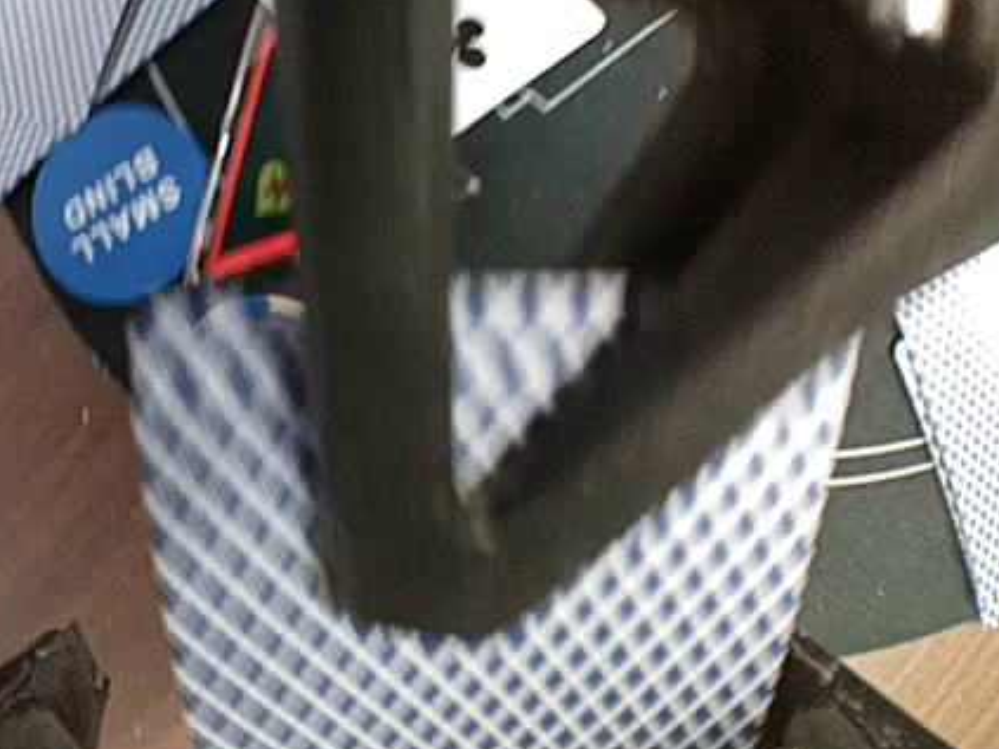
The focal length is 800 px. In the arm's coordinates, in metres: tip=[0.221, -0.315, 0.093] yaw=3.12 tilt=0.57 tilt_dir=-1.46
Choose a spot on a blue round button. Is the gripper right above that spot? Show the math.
Blue round button: at (119, 194)
Where the gripper would land: (424, 691)
Gap right in the image ≈ -0.081 m
Gap up in the image ≈ 0.084 m
Image right, in the arm's axes = (cos(yaw), sin(yaw)) = (cos(3.12), sin(3.12)) = (-1.000, 0.022)
Image up, in the arm's axes = (-sin(yaw), cos(yaw)) = (-0.022, -1.000)
Move = gap right × image right + gap up × image up = -0.081 × (-1.000, 0.022) + 0.084 × (-0.022, -1.000) = (0.079, -0.086) m
Target = tip + move = (0.221, -0.315) + (0.079, -0.086) = (0.300, -0.401) m
Length of the move = √(0.079² + (-0.086)²) = 0.117 m
Lined up (within 0.02 m)? 0.117 ≥ 0.02, so no
